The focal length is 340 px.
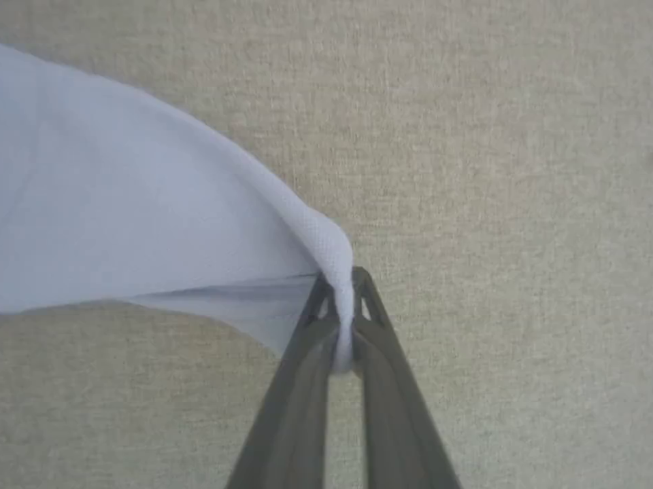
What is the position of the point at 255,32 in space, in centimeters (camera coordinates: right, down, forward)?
(-2.6, -8.0, 12.4)

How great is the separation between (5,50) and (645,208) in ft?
0.915

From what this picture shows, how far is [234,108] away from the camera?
0.409ft

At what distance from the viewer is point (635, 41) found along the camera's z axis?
15.7 centimetres

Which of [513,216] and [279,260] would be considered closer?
[279,260]

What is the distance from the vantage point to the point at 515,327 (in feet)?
0.493

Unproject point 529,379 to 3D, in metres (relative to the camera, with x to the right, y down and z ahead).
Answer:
(0.095, 0.063, 0.153)

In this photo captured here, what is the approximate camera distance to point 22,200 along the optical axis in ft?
0.381

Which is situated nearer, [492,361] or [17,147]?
[17,147]

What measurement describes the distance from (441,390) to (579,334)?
75 millimetres

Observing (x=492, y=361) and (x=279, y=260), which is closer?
(x=279, y=260)

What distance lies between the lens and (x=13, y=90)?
11.1cm

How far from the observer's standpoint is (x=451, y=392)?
0.146 metres

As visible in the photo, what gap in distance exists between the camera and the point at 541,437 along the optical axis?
157 mm

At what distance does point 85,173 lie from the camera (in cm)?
11.8

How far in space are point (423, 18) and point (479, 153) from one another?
6.1cm

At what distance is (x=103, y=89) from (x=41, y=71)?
0.070 ft

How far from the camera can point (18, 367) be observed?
11.6 centimetres

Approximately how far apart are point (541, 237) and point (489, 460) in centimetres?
10.7

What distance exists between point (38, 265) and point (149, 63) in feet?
0.271

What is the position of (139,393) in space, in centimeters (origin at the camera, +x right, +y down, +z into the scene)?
(-7.0, 5.6, 12.5)
